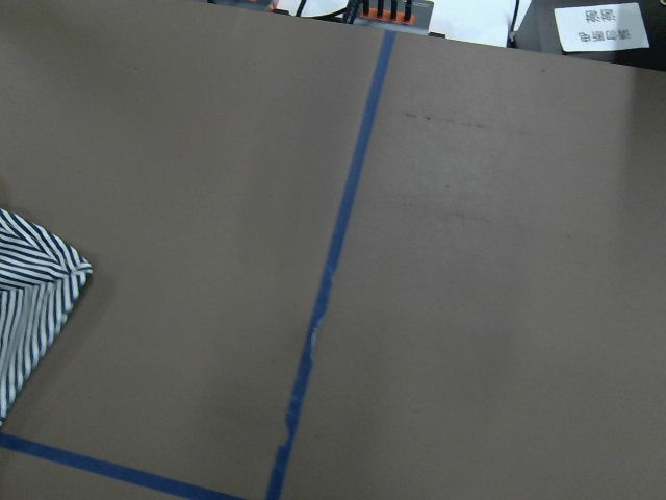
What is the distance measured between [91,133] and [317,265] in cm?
23.3

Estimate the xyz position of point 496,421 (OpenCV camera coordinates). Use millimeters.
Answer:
(116, 124, 345)

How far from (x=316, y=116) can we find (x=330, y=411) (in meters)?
0.241

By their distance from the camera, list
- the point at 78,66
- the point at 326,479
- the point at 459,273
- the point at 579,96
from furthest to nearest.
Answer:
1. the point at 78,66
2. the point at 579,96
3. the point at 459,273
4. the point at 326,479

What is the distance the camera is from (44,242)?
0.396 m

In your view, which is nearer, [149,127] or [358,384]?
[358,384]

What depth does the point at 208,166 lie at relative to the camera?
0.407 metres

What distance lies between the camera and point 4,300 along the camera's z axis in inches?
15.15

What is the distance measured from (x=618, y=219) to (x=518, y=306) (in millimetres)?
107

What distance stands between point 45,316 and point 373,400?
0.266 meters

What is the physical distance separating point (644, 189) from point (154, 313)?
39.9 cm

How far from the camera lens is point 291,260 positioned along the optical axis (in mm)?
382

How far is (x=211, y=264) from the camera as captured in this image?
386mm

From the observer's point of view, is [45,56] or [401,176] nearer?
[401,176]

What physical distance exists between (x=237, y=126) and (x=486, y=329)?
26.3cm

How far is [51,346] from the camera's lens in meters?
0.377

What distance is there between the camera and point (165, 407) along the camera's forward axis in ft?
1.182

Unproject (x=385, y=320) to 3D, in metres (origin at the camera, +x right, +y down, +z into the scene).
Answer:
(0.039, 0.055, 0.366)

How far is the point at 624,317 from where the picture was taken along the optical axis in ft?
1.171

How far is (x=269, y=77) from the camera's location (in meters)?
0.424

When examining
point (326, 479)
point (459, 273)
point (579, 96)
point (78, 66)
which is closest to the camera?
point (326, 479)

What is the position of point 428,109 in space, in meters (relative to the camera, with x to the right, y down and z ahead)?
(0.079, -0.117, 0.407)

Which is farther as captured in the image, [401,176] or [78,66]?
[78,66]
